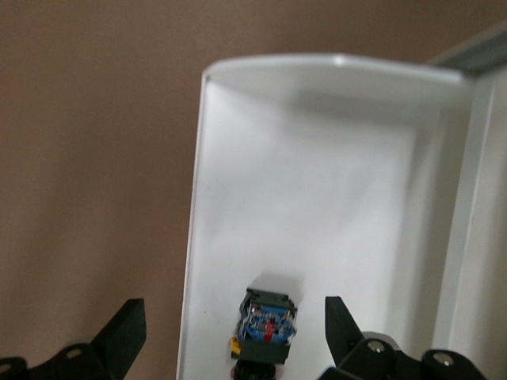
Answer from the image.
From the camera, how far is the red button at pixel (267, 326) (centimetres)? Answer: About 22.1 cm.
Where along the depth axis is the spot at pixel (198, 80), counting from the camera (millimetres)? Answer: About 354 mm.
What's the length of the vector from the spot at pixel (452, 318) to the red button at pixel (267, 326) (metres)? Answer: About 0.120 m.
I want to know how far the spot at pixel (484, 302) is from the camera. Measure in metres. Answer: About 0.182 m.
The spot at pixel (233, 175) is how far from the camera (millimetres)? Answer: About 218 mm.
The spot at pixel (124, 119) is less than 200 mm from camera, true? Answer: No.
